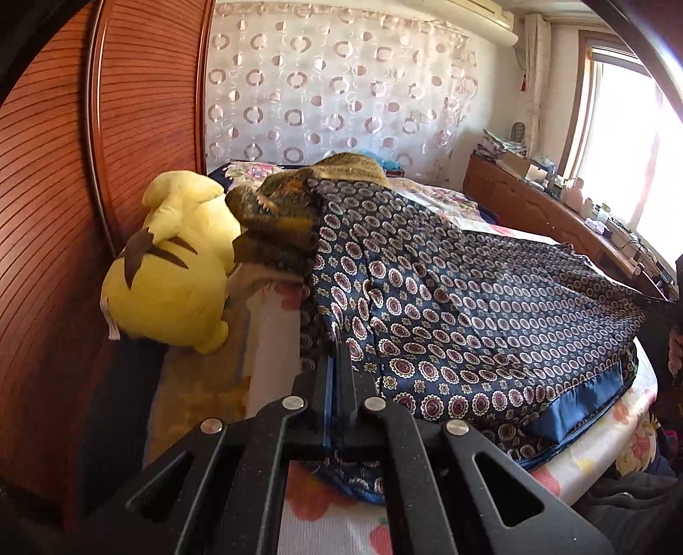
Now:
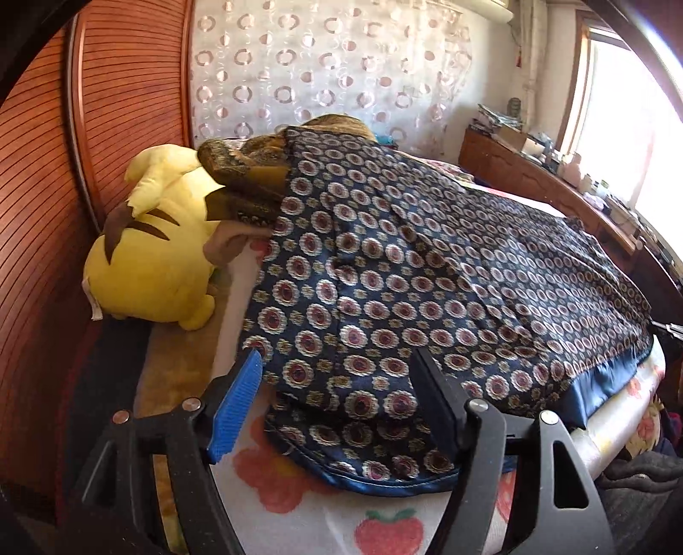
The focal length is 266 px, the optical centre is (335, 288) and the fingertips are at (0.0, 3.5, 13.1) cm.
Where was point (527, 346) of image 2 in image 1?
[518, 370]
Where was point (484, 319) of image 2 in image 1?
[481, 348]
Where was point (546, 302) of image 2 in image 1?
[538, 329]
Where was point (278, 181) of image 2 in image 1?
[304, 231]
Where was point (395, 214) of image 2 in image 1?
[409, 252]
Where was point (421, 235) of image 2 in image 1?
[430, 271]
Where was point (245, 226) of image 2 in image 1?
[271, 271]
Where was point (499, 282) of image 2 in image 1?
[496, 313]
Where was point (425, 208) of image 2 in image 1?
[432, 248]
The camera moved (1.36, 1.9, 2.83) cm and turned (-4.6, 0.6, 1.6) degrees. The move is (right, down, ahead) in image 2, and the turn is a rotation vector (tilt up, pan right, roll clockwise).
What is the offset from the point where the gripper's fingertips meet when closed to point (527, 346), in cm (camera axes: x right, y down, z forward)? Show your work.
Same point in image 1: (518, 370)
Lens distortion: too large to triangulate
Depth ≈ 14.7 cm
Right of the camera ≈ 13.5 cm
Down from the camera ≈ 4.1 cm
From the fingertips = (right, down, depth) - fingertips = (13.5, 4.1, 14.7) - (0.0, 3.5, 13.1) = (13.5, 0.6, 1.6) cm
Is that point where the fingertips would close? no
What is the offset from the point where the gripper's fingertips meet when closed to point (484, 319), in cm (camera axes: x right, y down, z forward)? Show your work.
Same point in image 1: (481, 348)
Lens distortion: too large to triangulate
Depth ≈ 16.4 cm
Right of the camera ≈ 10.5 cm
Down from the camera ≈ 2.2 cm
From the fingertips = (right, down, depth) - fingertips = (10.5, 2.2, 16.4) - (0.0, 3.5, 13.1) = (10.5, -1.3, 3.3) cm
Is that point where the fingertips would close? no
